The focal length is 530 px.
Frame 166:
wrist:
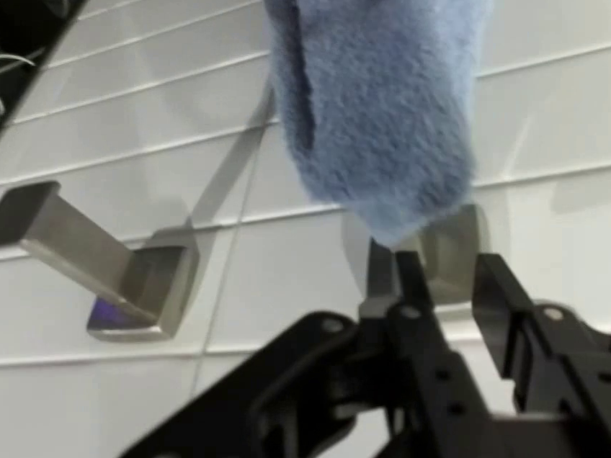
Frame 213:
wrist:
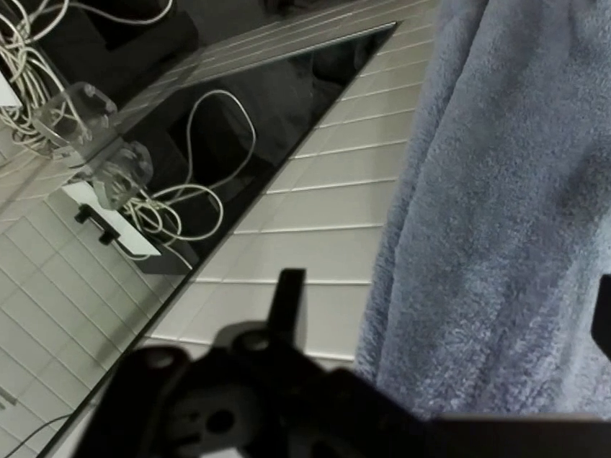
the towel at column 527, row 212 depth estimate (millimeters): 229
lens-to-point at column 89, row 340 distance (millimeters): 1735
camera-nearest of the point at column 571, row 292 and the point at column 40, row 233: point at column 571, row 292
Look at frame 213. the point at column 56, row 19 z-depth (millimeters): 1322
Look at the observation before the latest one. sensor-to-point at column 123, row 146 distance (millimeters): 391
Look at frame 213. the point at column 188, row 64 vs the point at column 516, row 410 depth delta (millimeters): 1459
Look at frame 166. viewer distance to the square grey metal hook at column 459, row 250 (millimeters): 208
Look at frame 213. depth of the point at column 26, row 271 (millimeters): 1627
